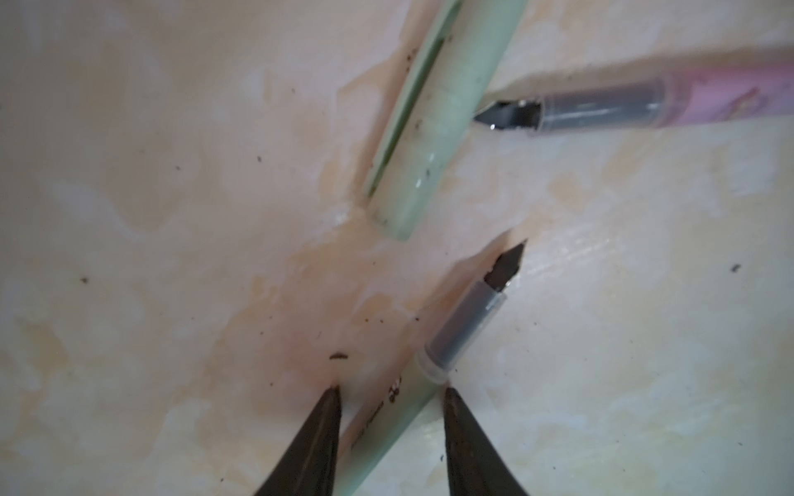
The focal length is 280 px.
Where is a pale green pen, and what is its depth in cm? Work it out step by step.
Pixel: (406, 159)
Edges: (401, 90), (469, 123)
Size in the image = √((469 − 401)² + (123 − 90)²) = 76 px
True size ≈ 1.8 cm
Depth = focal length × true size / size in the image = 280 × 1.8 / 76 = 6.6 cm
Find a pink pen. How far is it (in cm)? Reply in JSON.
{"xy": [699, 95], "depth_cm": 6.4}
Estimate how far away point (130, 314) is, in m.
0.089
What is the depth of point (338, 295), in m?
0.086
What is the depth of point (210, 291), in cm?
8.6
